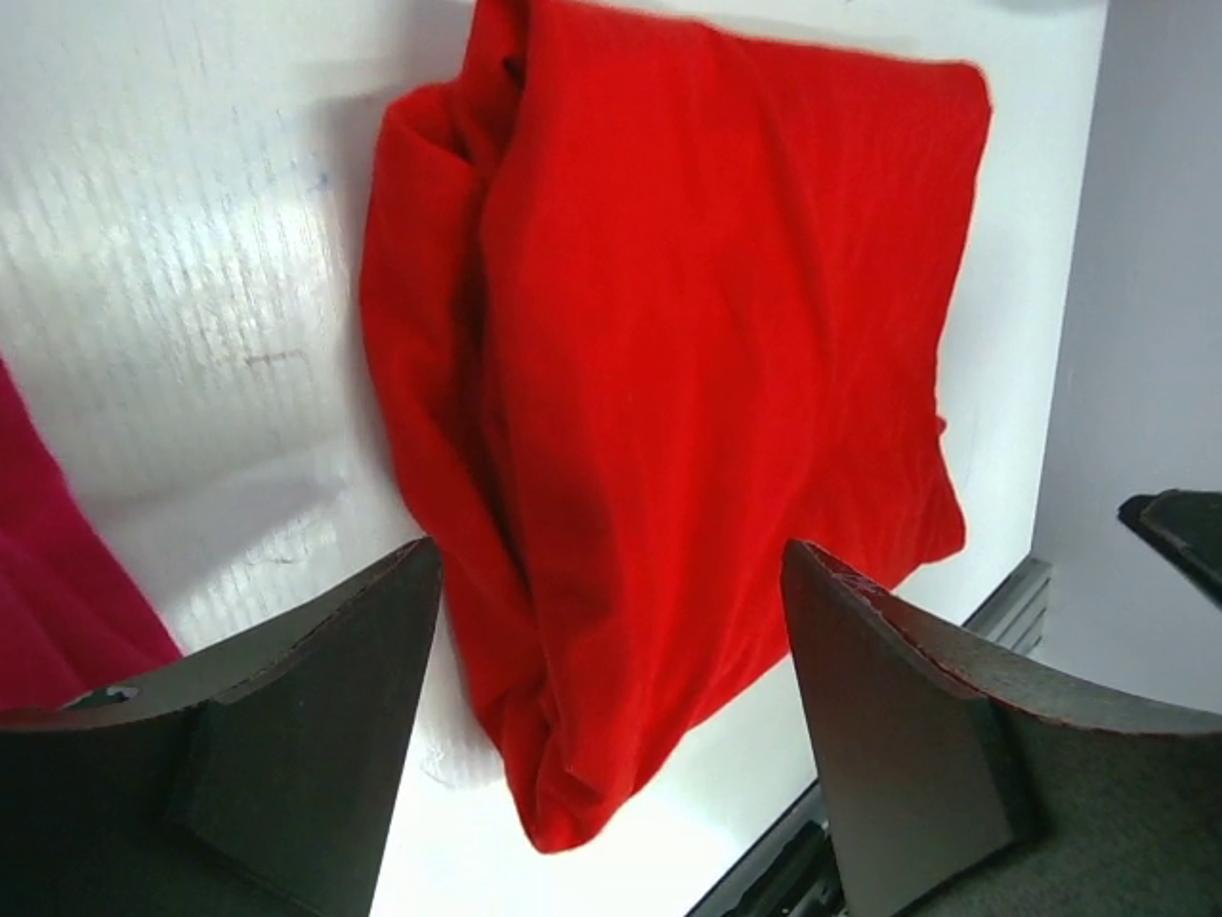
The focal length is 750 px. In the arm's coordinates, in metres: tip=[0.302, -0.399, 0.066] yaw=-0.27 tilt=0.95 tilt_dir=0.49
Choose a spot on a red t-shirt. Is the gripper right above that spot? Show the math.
Red t-shirt: at (707, 325)
Spot straight below the gripper: (569, 548)
Gap right in the picture: about 0.053 m
Gap up in the picture: about 0.041 m
Picture right, in the arm's axes = (cos(yaw), sin(yaw)) = (cos(-0.27), sin(-0.27)) = (0.964, -0.267)
Picture up, in the arm's axes = (-sin(yaw), cos(yaw)) = (0.267, 0.964)
Move = gap right * picture right + gap up * picture up = 0.053 * (0.964, -0.267) + 0.041 * (0.267, 0.964) = (0.062, 0.025) m
Target = tip + move = (0.302, -0.399) + (0.062, 0.025) = (0.364, -0.374) m
Distance to move = sqrt(0.062^2 + 0.025^2) = 0.067 m
Lined up (within 0.02 m)? 0.067 >= 0.02, so no
